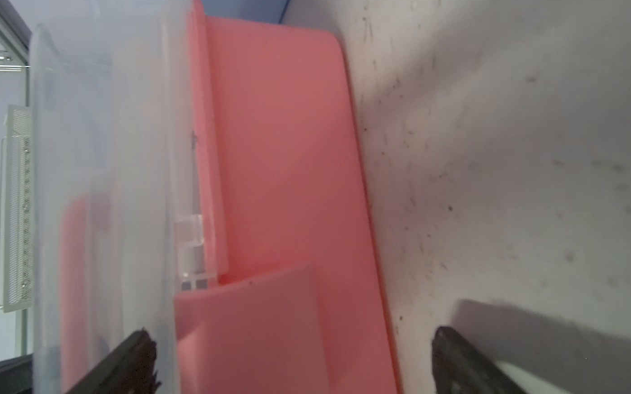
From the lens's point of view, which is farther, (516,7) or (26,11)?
(26,11)

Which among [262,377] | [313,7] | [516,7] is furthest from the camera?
[313,7]

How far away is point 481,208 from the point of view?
9.0cm

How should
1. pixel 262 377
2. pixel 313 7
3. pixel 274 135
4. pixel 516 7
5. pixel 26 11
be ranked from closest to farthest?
pixel 516 7 → pixel 262 377 → pixel 274 135 → pixel 313 7 → pixel 26 11

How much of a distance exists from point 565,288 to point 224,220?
0.312ft

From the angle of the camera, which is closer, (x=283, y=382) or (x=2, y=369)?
(x=283, y=382)

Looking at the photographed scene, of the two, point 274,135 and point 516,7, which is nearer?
point 516,7

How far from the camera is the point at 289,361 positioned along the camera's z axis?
0.103m

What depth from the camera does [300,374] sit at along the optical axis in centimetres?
10.6

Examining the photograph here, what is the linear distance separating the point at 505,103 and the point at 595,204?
0.093 ft

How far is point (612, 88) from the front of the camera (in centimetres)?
6.2

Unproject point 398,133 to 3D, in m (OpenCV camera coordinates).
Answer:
(0.031, -0.023, 0.118)

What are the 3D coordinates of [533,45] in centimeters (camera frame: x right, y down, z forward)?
(5.0, -3.3, 7.3)

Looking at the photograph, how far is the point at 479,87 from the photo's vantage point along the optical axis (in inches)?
3.39

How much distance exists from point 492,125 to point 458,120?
0.011 metres

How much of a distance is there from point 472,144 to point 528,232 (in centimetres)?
2.5

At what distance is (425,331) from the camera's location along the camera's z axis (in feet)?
0.386

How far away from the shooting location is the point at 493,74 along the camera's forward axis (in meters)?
0.082

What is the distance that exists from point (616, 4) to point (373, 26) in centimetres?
7.9

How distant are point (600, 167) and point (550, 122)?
13 millimetres

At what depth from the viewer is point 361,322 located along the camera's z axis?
0.419ft

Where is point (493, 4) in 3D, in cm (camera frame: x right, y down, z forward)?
(4.6, -4.7, 7.9)

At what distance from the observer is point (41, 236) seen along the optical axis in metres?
0.100
